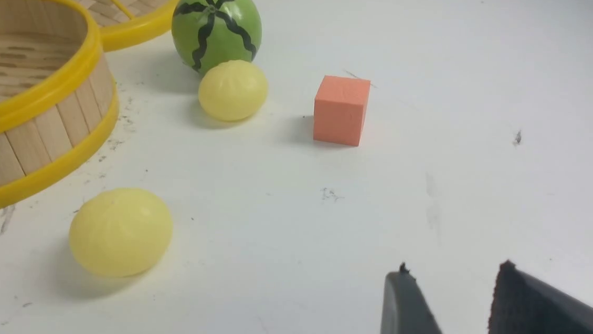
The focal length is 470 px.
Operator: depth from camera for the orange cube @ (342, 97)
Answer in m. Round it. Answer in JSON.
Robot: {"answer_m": 0.32}
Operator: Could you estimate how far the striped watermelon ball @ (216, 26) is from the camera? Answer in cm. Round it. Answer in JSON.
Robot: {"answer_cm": 37}
